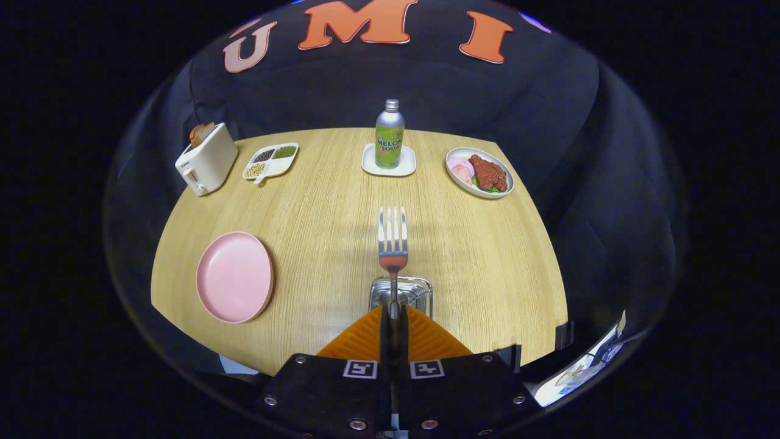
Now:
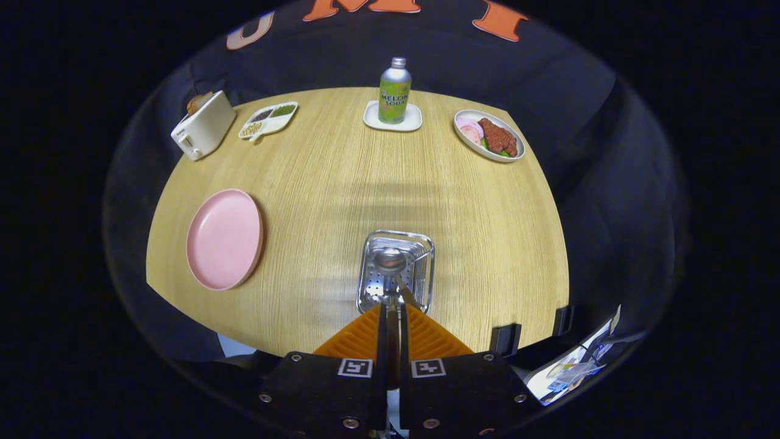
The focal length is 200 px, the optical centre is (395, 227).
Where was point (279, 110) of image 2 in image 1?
[280, 151]
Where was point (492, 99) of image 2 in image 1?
[481, 131]
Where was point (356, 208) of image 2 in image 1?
[360, 252]
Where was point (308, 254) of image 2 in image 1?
[317, 295]
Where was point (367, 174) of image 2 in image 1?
[368, 220]
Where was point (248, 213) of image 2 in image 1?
[258, 255]
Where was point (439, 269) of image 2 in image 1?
[438, 304]
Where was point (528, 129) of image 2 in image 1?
[517, 159]
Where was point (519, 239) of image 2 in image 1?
[512, 270]
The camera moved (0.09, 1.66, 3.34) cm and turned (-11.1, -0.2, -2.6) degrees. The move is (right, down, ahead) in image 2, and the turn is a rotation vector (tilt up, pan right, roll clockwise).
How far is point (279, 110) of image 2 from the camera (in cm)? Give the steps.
In image 1: (280, 151)
Lens distortion: too large to triangulate
Depth: about 39.9 cm
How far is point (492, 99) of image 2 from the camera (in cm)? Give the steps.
In image 1: (481, 131)
Lens distortion: too large to triangulate
Depth: about 50.8 cm
